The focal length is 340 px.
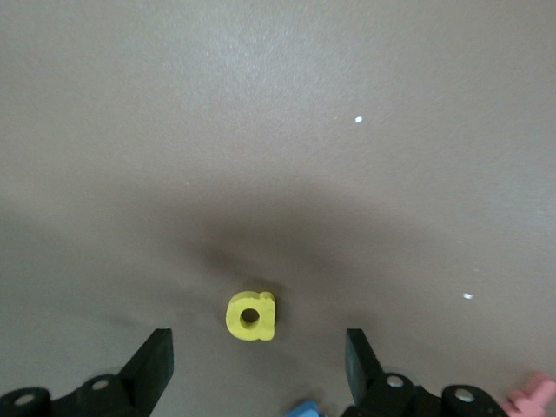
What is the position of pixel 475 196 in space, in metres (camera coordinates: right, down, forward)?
(0.100, -0.008, 0.171)

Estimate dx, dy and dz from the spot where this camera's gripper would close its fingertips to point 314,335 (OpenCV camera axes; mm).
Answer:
(29, 6, 21)

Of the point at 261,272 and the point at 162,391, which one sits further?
the point at 261,272

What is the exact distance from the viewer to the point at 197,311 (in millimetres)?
180

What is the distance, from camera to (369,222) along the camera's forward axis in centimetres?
17.3

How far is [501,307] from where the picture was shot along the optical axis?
0.185 metres

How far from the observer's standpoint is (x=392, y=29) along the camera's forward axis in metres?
0.154

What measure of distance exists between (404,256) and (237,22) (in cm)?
14.1

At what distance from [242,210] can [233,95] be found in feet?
0.182

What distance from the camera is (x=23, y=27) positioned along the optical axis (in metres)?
0.150

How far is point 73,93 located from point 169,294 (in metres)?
0.108

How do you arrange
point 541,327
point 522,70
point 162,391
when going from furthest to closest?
1. point 541,327
2. point 522,70
3. point 162,391

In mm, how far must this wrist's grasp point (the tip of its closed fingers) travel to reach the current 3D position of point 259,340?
22

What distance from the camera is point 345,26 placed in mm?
153

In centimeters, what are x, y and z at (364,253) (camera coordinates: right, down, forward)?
(4.4, 2.1, 17.6)

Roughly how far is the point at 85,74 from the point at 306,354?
180 mm

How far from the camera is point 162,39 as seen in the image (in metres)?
0.152

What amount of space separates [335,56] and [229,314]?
137mm

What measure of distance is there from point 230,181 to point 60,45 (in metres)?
0.098

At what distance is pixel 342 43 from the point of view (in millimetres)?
155

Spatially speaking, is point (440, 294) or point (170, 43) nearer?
point (170, 43)

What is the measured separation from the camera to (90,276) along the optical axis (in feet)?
0.571

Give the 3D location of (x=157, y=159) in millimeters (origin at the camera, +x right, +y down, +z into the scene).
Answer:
(-60, -26, 163)

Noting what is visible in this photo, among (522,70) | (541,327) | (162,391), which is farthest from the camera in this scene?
(541,327)

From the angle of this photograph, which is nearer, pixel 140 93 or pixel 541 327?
pixel 140 93

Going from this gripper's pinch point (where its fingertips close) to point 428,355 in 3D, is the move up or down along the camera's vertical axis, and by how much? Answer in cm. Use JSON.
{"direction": "down", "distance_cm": 1.9}

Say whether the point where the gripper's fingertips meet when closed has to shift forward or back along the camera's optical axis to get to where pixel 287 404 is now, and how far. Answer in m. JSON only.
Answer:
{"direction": "forward", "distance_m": 0.029}
